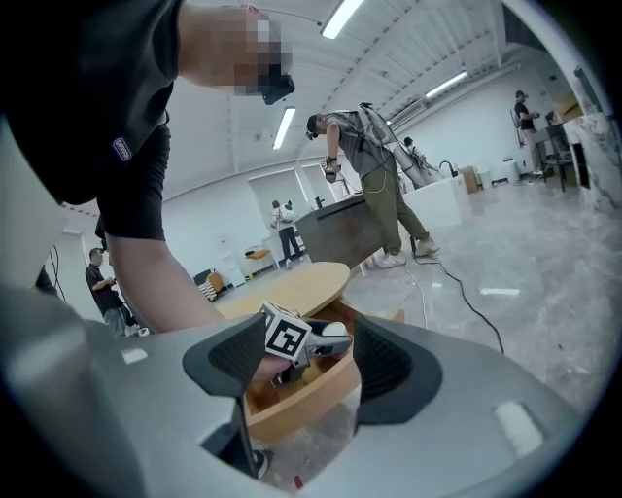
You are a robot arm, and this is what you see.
Q: Tell me the distance from the viewpoint to pixel (297,159). No need to be exact. Say it as you would aloud.
A: thirteen feet
Q: Compared with pixel (331,381), is pixel (321,108) closer to the camera?
A: no
Q: How far is pixel (241,138) located from pixel (297,159)? No need to be exact. Say it as you would aloud.
A: six feet
Q: Does pixel (420,314) appear deeper in the image than pixel (271,169)?
A: no
